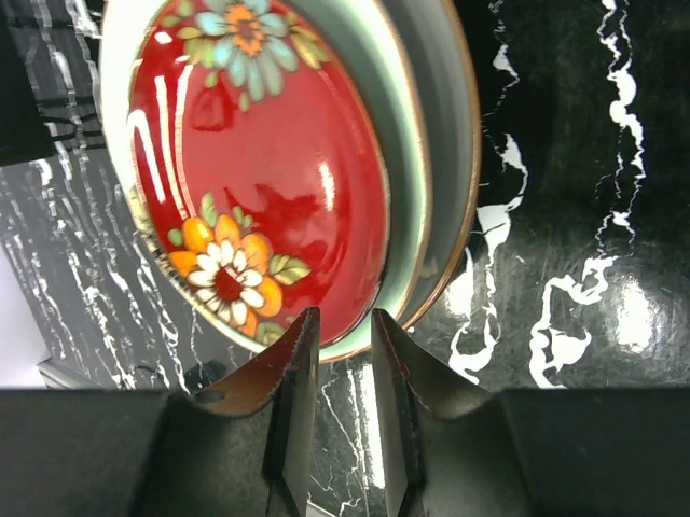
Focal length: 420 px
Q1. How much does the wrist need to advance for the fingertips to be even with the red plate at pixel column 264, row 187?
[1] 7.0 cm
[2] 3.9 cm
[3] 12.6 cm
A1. 1

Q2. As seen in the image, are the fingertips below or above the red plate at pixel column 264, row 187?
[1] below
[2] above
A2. 1

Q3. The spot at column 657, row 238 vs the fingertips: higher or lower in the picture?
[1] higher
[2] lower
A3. 1

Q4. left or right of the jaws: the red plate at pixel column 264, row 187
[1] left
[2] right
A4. 1

